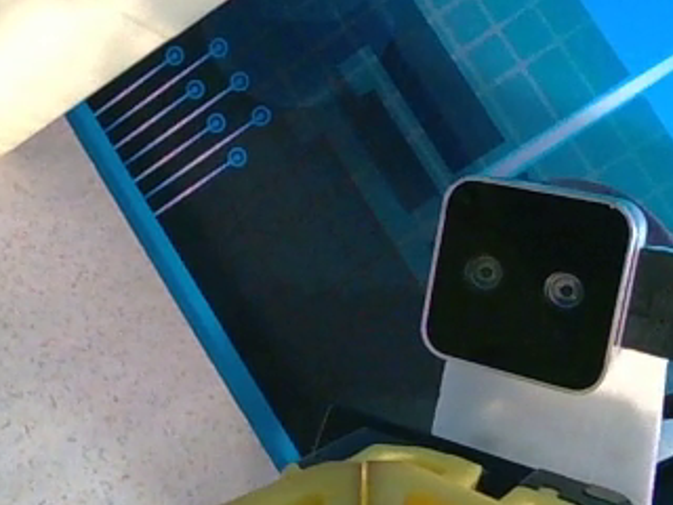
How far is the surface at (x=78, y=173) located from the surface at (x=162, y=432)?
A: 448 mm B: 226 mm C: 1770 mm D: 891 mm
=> B
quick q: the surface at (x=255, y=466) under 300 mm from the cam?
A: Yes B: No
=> B
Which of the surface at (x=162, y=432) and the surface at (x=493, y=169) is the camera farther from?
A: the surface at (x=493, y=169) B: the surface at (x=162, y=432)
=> A
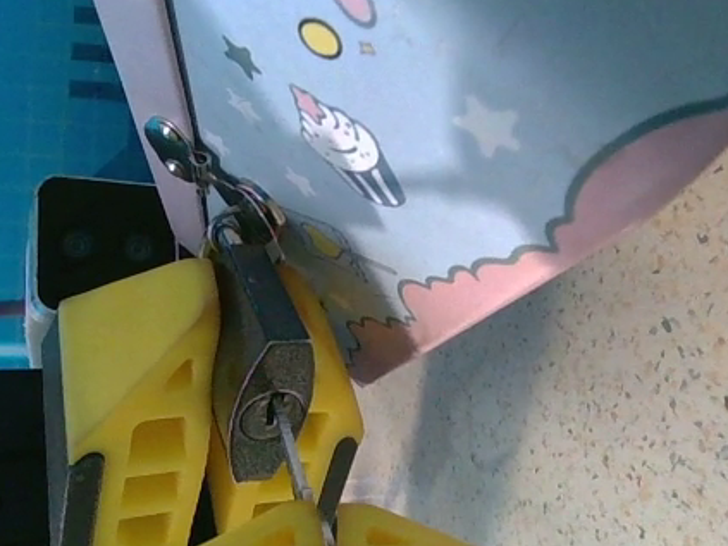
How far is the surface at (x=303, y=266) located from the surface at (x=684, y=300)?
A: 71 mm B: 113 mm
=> B
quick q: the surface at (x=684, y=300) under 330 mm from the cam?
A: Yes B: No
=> A
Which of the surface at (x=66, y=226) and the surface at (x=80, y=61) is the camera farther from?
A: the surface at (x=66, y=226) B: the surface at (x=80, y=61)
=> B
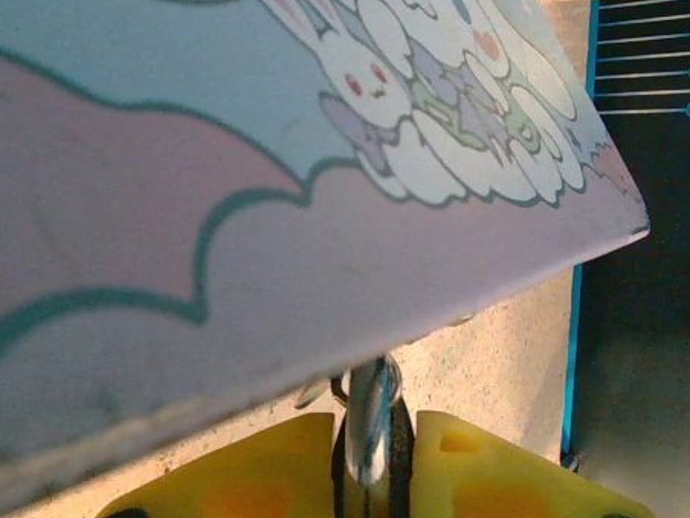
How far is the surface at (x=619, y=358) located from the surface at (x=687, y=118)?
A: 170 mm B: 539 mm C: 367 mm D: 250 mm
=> D
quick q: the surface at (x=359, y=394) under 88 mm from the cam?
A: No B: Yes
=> B
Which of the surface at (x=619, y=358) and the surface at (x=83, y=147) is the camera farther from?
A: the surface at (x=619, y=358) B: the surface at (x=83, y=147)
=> A
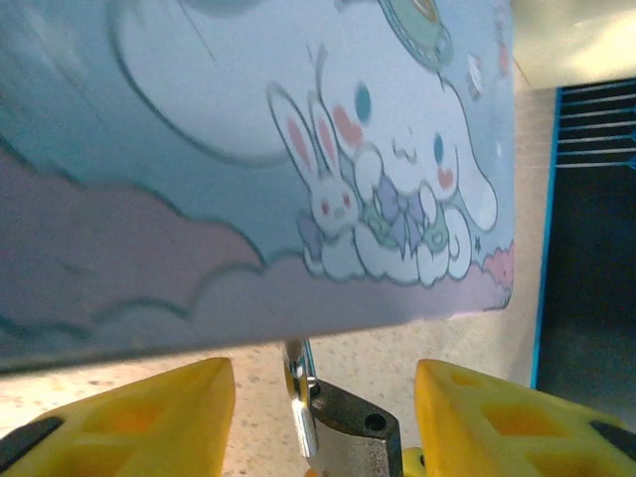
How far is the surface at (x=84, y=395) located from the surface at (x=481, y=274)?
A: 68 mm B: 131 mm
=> B
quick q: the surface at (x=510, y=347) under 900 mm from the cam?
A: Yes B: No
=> A
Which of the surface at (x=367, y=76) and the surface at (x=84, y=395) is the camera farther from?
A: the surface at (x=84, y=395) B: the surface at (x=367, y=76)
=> A
